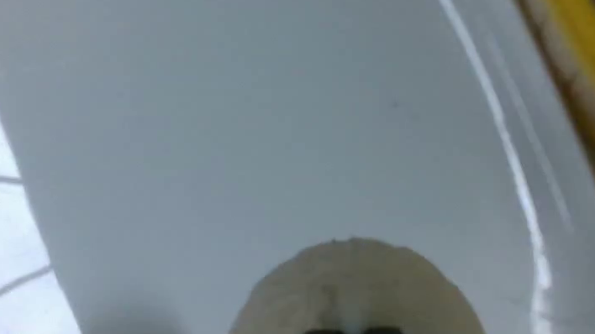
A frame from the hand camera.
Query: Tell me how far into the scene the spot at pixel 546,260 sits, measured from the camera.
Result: ~0.225 meters
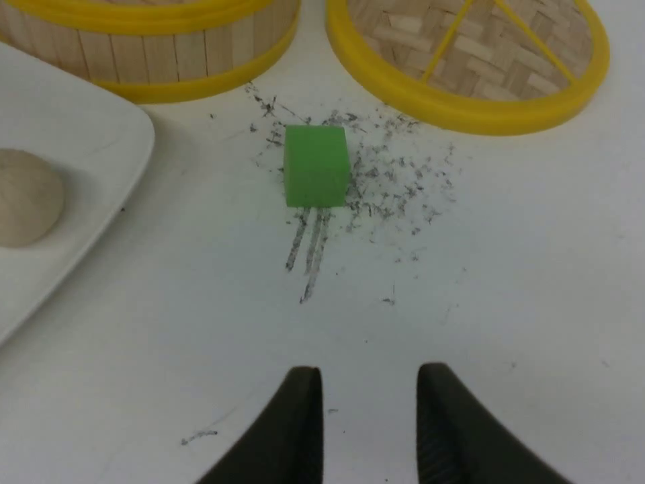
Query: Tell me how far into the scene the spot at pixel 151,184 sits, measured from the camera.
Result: ~0.365 meters
